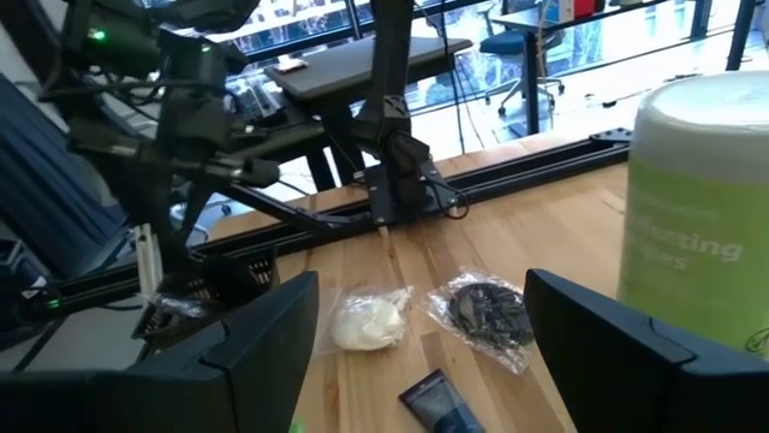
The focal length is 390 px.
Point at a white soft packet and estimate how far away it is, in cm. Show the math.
Position in the image: (365, 319)
Opposite edges: (332, 318), (405, 318)
Size in pixels = 405 - 332 = 73 px
Real size ≈ 8.0 cm
Distance from the camera = focal length × real size / size in pixels = 390 × 8.0 / 73 = 42.7 cm
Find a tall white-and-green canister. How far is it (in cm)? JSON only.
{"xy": [696, 206], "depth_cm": 22.7}
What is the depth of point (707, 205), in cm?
22.3
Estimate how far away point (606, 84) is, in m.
3.192
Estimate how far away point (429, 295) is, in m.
0.433
